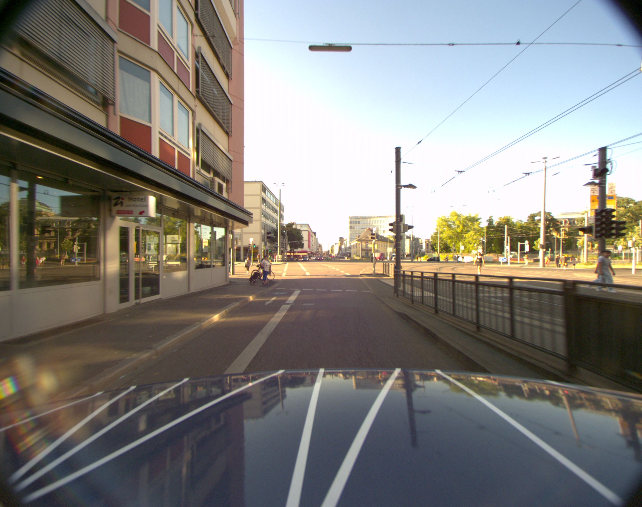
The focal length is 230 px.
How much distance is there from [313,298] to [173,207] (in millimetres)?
5618

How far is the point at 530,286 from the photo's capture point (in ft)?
40.3

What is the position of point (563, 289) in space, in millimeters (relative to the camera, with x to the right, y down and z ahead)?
(12186, 1664, 11377)

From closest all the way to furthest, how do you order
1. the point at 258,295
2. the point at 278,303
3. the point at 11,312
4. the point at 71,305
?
the point at 11,312
the point at 71,305
the point at 278,303
the point at 258,295

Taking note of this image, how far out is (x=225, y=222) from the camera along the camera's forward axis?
9938 millimetres

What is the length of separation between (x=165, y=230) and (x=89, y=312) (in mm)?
13229

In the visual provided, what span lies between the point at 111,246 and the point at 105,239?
0.23 metres

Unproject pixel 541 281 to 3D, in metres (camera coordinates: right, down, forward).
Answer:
(15.39, 1.77, 15.80)

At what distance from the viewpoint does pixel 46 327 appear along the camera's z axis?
4.29 metres

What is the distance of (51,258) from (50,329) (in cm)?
157

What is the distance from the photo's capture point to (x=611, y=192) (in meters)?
17.9

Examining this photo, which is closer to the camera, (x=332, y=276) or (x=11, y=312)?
(x=11, y=312)

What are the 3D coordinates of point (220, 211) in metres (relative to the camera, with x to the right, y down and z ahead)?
(-3.93, -1.73, 8.73)

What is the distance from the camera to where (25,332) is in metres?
3.98

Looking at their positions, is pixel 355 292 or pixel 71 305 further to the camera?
pixel 355 292

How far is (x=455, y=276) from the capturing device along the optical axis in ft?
59.3

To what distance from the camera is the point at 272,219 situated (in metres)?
64.1

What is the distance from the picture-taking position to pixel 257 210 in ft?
180

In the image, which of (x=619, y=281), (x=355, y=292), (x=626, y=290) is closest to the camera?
(x=355, y=292)

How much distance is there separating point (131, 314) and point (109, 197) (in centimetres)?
297

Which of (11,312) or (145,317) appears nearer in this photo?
(11,312)

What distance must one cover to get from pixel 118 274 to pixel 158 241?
1.73 meters

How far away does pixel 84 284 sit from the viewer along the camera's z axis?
5.20 meters
